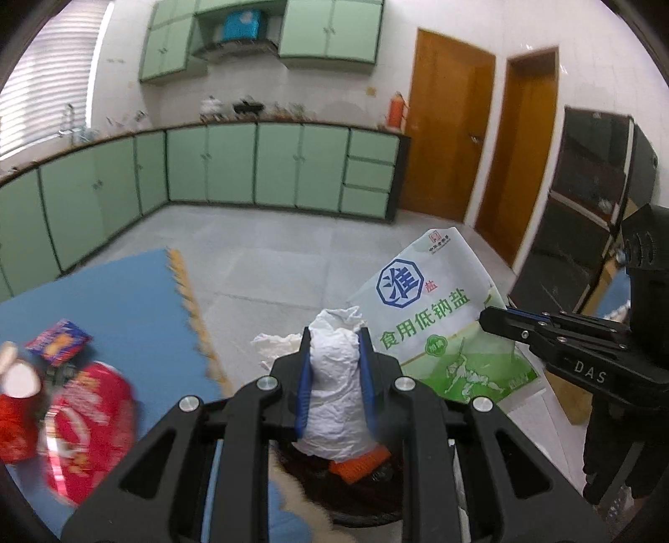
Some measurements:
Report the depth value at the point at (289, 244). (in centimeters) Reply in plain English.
The point at (289, 244) is at a depth of 158.3cm.
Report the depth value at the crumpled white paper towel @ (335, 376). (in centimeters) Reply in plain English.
The crumpled white paper towel @ (335, 376) is at a depth of 9.7cm.
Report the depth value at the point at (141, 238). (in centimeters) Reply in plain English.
The point at (141, 238) is at a depth of 144.6cm.
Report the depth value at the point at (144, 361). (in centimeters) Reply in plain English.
The point at (144, 361) is at a depth of 20.0cm.
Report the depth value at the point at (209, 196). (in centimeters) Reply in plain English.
The point at (209, 196) is at a depth of 200.6cm.
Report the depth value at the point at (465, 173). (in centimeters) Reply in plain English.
The point at (465, 173) is at a depth of 232.0cm.
